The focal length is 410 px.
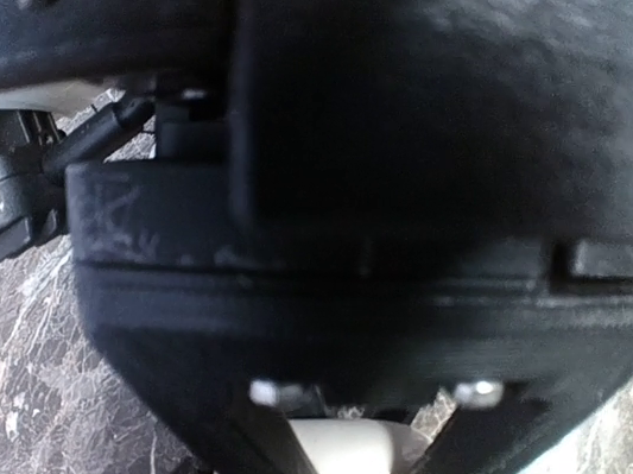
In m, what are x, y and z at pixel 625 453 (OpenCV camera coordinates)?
(0.121, 0.084, 0.112)

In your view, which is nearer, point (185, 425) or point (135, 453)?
point (185, 425)

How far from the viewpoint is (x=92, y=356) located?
0.172 m

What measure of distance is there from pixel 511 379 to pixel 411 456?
1.97 inches

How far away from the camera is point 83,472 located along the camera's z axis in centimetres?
14.6

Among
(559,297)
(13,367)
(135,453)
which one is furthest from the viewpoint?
(13,367)

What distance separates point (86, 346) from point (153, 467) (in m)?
0.070

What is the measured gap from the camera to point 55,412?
0.530ft

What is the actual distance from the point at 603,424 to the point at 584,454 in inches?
0.56

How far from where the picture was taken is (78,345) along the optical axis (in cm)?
17.7

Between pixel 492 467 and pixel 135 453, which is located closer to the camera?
pixel 492 467

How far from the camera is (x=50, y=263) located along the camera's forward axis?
0.205 meters

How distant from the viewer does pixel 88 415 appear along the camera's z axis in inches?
6.26

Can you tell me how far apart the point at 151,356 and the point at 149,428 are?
0.495ft

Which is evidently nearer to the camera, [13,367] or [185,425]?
[185,425]

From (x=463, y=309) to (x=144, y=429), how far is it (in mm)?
168

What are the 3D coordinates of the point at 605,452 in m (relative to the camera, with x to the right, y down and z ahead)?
(0.112, 0.083, 0.115)

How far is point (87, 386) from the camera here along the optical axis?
6.53 inches

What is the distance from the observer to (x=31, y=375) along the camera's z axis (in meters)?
0.173

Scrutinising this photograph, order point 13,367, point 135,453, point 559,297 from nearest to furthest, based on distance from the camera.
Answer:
point 559,297 < point 135,453 < point 13,367

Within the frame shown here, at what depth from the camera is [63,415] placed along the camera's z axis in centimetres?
16.1

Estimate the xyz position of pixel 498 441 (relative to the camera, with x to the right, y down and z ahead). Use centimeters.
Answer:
(2.1, 2.4, 4.1)

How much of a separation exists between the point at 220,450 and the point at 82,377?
0.553 feet
